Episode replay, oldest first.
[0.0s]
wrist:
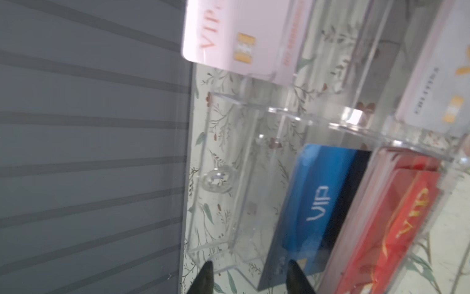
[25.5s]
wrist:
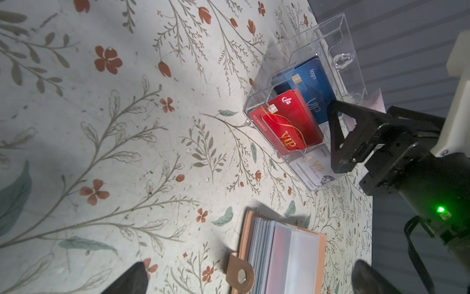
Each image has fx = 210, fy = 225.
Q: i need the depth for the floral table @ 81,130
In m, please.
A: approx. 0.130 meters
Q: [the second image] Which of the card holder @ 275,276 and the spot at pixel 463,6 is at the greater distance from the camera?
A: the spot at pixel 463,6
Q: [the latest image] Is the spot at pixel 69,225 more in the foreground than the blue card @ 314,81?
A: yep
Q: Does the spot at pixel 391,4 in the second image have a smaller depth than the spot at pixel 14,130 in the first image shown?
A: nope
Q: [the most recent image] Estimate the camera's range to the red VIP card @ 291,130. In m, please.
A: approx. 0.235 meters
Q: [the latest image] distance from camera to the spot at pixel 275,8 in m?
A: approx. 0.302 meters
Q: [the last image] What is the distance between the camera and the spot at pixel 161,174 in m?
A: approx. 0.162 meters
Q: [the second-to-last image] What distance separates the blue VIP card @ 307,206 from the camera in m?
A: approx. 0.106 meters
